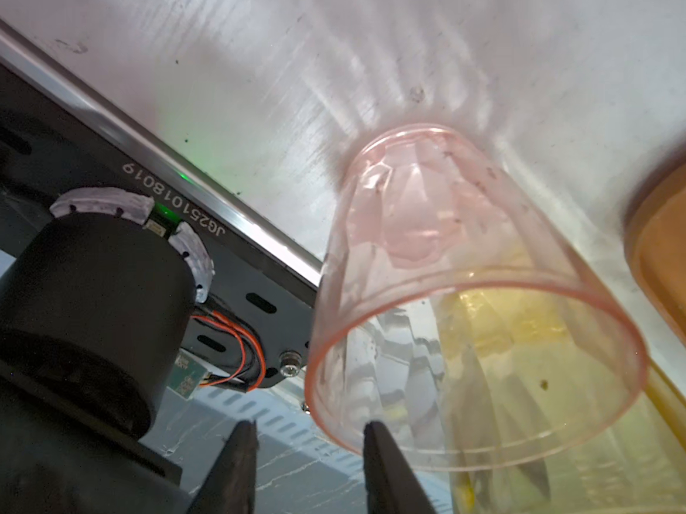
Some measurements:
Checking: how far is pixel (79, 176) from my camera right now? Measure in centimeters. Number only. 12.4
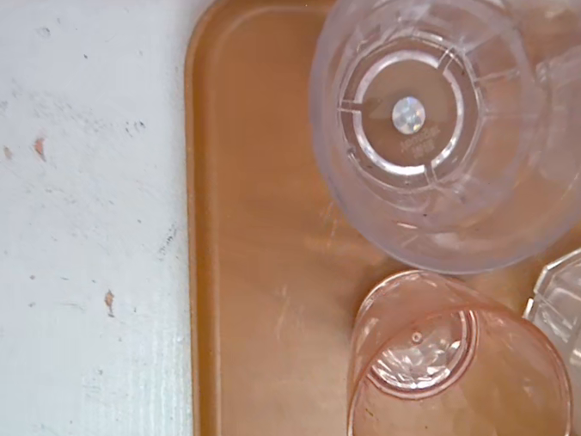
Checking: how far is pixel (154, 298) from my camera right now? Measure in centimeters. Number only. 25.3
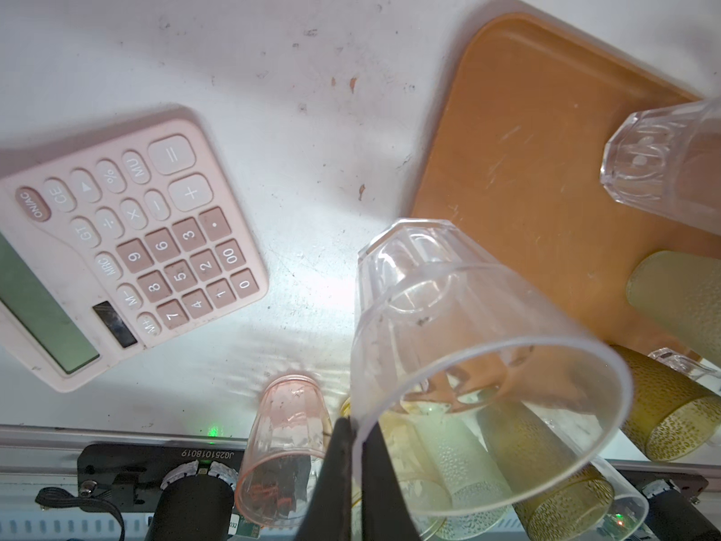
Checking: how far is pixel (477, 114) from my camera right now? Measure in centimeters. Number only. 20.8
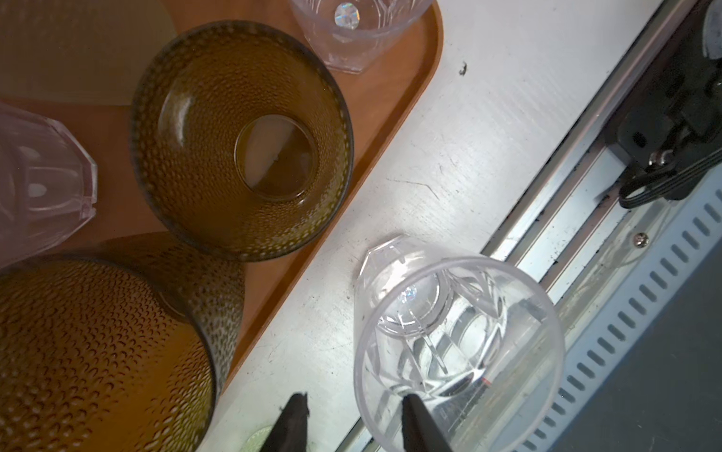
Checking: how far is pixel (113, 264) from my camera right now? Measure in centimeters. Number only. 8.8
